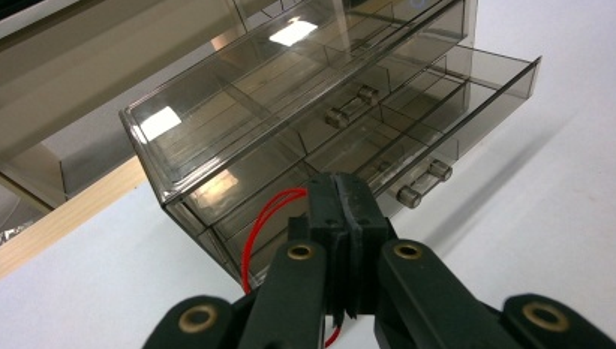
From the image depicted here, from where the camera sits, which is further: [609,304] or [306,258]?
[609,304]

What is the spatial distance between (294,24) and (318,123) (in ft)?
0.43

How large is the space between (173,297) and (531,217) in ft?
0.85

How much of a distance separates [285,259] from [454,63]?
24.3cm

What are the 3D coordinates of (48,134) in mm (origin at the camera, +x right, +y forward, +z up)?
(-1108, 1378, 173)

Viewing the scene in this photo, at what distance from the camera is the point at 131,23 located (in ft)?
4.34

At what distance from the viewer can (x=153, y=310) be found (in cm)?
24.4

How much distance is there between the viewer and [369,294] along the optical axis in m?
0.08

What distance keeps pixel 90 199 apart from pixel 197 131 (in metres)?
0.29

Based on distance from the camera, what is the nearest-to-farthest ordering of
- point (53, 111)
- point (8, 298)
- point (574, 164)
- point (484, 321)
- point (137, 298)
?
point (484, 321) → point (574, 164) → point (137, 298) → point (8, 298) → point (53, 111)

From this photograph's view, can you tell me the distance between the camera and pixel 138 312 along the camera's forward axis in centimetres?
24.7

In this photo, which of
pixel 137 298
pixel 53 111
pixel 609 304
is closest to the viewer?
pixel 609 304

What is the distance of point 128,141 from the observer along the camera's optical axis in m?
1.79

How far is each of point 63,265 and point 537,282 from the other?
382mm

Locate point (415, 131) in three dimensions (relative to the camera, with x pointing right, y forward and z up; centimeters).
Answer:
(8.0, 24.1, 3.2)

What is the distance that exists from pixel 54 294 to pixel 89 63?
1.36 meters

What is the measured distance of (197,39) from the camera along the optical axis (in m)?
1.50

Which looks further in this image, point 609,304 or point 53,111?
point 53,111

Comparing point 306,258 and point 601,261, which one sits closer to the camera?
point 306,258

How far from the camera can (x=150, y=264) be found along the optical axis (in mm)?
275

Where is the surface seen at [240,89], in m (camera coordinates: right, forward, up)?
(-0.049, 0.237, 0.062)

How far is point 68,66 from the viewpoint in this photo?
4.235ft

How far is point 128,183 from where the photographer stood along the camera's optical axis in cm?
40.1
